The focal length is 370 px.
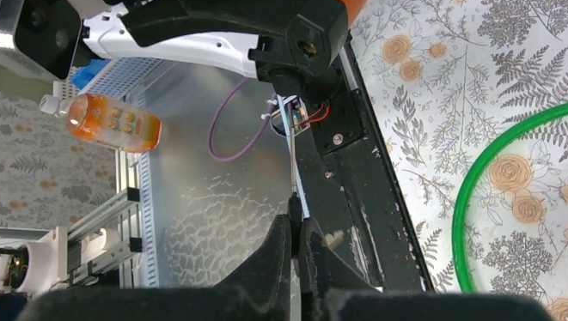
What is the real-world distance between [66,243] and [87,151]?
148.7 centimetres

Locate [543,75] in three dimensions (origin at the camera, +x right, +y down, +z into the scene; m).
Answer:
(0.270, -0.088, 0.375)

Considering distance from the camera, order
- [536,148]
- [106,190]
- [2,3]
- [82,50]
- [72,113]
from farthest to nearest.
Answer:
[106,190] > [72,113] > [82,50] > [536,148] > [2,3]

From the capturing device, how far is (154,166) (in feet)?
2.511

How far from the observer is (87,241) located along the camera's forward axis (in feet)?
2.786

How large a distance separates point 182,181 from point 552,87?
1.896ft

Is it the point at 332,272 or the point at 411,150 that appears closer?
the point at 332,272

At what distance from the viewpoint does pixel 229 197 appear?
0.611m

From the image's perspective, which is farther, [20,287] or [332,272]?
[20,287]

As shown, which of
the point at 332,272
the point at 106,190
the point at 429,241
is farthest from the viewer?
the point at 106,190

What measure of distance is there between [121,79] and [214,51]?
49.4 cm

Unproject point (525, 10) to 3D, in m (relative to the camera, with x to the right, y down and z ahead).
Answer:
(0.267, -0.166, 0.402)

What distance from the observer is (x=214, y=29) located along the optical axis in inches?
8.51

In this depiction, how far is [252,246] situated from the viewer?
21.90 inches

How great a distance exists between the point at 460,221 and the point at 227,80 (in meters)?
0.467

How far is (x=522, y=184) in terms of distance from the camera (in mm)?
363

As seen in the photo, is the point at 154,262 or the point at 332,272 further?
the point at 154,262

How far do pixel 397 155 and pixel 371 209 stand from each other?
0.074 meters

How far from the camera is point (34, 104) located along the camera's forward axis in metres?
2.084

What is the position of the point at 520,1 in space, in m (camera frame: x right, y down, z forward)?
(0.264, -0.178, 0.408)

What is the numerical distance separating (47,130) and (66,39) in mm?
2204

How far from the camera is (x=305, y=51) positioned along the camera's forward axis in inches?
7.06

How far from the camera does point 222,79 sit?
27.33 inches
